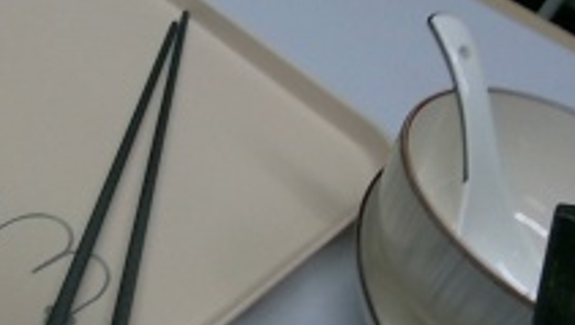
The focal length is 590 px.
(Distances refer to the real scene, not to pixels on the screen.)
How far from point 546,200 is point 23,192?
8.57 inches

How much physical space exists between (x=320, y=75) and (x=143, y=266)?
0.18 meters

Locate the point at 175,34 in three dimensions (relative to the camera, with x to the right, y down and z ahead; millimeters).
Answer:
(-65, -73, 337)

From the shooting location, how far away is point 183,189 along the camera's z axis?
258 mm

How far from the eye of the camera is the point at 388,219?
212 mm

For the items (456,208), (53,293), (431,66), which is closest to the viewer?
(53,293)

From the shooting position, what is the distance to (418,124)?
22.7 cm

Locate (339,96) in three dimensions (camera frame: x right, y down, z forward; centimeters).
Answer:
(2.6, -3.4, 32.2)

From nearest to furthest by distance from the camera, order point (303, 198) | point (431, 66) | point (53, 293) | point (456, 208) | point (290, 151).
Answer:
point (53, 293) < point (456, 208) < point (303, 198) < point (290, 151) < point (431, 66)

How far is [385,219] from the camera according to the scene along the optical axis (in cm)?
21.3

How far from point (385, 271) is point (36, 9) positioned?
23.5 centimetres

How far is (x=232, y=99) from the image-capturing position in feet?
1.02

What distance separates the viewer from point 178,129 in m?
0.28

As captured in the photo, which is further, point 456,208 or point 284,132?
point 284,132

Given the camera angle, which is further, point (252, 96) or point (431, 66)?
point (431, 66)

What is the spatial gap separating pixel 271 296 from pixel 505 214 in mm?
97

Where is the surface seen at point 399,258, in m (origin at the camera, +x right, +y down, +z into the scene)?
(0.037, 0.032, 0.206)

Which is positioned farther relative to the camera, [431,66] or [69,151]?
[431,66]

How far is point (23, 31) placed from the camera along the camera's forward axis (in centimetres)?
29.8

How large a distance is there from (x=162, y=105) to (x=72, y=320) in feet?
0.41

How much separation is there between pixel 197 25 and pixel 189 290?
7.17 inches

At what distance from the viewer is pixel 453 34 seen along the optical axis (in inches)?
9.82

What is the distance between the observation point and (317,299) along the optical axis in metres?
0.24
